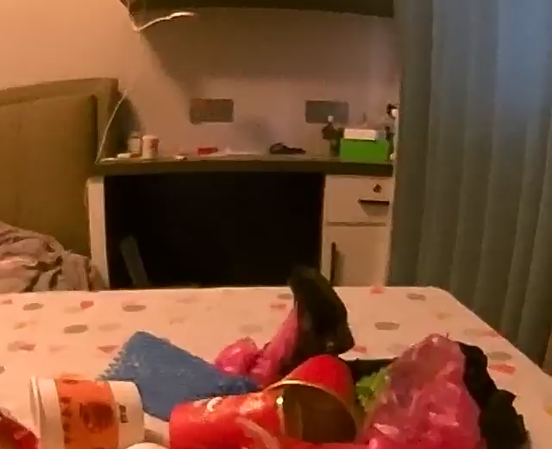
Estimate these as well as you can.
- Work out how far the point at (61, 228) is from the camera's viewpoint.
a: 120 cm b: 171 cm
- b: 171 cm
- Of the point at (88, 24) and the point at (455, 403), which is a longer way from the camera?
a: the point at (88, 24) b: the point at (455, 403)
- a: the point at (88, 24)
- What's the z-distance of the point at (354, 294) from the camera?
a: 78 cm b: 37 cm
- a: 78 cm
